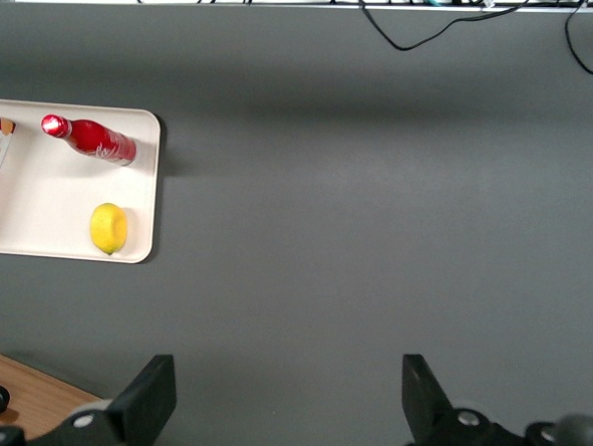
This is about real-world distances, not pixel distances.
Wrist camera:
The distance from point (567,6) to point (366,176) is 18.6 inches.
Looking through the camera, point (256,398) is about 26.5 inches away.
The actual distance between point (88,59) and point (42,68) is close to 3.2 inches.
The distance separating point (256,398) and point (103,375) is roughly 10.6 inches.
